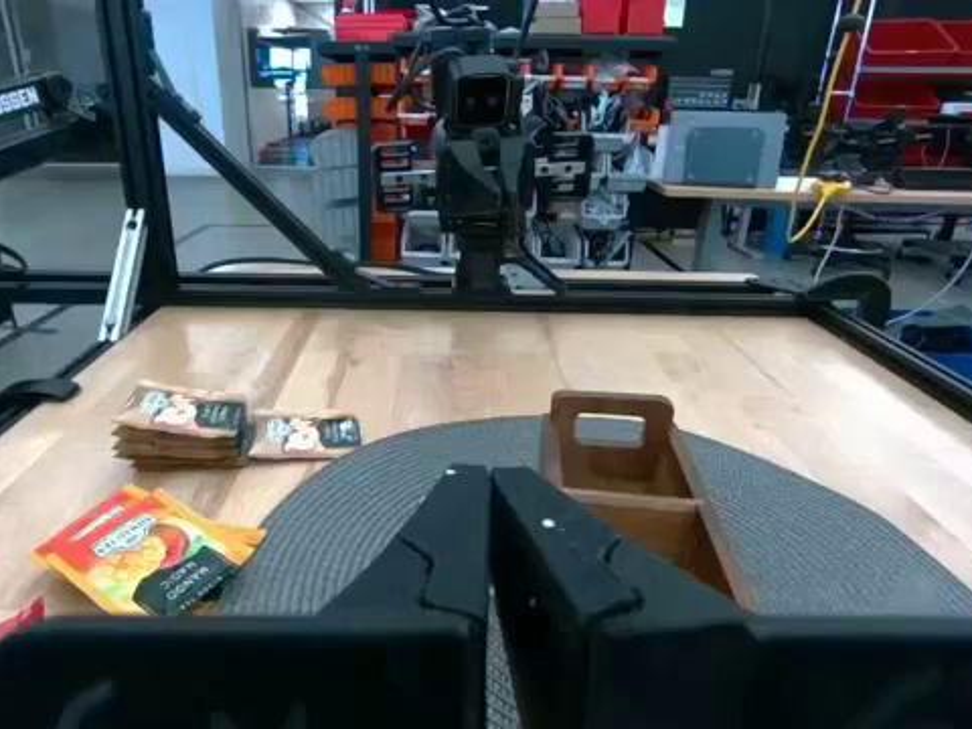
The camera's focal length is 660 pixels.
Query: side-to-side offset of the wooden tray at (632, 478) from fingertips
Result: Right 11.3 cm.
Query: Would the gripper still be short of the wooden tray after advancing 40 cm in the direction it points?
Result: No.
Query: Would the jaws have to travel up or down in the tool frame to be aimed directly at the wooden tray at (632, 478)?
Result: Down.
